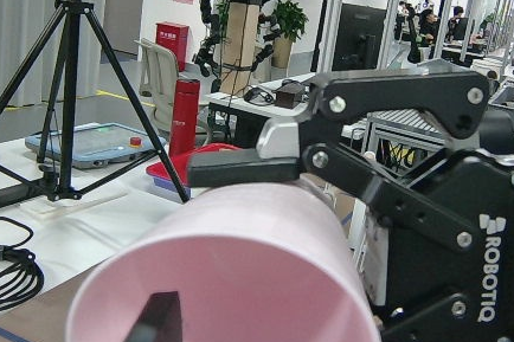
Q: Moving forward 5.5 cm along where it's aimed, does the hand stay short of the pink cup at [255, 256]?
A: No.
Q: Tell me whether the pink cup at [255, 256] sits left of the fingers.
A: Yes.
